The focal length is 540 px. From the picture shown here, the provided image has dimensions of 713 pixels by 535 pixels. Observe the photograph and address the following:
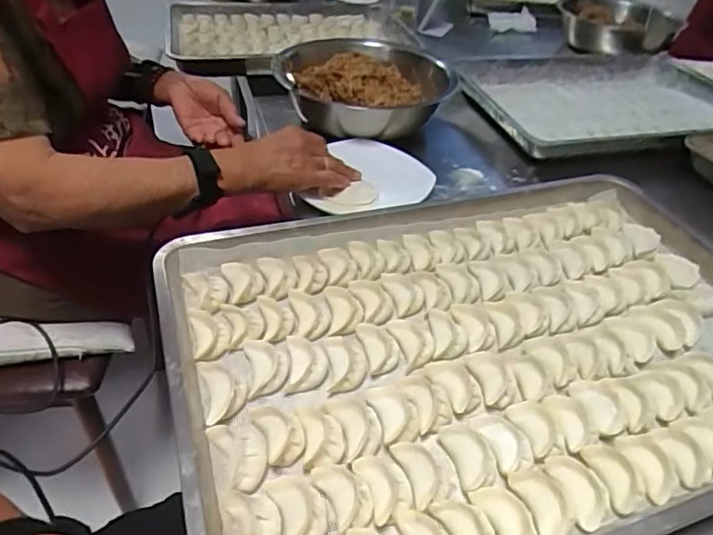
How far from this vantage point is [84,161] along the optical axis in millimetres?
546

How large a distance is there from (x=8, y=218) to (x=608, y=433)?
59.0 centimetres

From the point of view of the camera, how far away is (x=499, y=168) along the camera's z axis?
2.638 ft

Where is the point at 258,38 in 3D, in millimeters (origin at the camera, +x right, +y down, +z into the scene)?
(-229, -534, 1255)

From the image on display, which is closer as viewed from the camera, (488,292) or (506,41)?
(488,292)

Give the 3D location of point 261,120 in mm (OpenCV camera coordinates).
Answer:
(-176, -273, 998)

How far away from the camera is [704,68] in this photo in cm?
111.0

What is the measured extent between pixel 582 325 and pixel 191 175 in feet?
1.479

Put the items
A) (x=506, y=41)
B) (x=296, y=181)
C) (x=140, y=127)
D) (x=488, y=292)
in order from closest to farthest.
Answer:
(x=488, y=292)
(x=296, y=181)
(x=140, y=127)
(x=506, y=41)

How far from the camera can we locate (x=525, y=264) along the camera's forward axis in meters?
0.600

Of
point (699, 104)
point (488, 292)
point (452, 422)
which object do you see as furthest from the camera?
point (699, 104)

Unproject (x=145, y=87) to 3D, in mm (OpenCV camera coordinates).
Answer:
(-321, -274, 817)

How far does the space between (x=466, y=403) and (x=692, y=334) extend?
249 mm

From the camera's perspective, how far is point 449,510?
1.247ft

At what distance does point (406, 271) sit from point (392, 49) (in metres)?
0.502

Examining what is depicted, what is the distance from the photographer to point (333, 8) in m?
1.286

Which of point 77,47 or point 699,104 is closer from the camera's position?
point 77,47

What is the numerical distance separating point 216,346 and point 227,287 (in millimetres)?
83

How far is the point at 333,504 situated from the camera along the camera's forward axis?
0.386 m

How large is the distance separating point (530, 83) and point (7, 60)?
87.8cm

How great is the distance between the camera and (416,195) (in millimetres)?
726

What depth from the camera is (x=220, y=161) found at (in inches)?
26.08
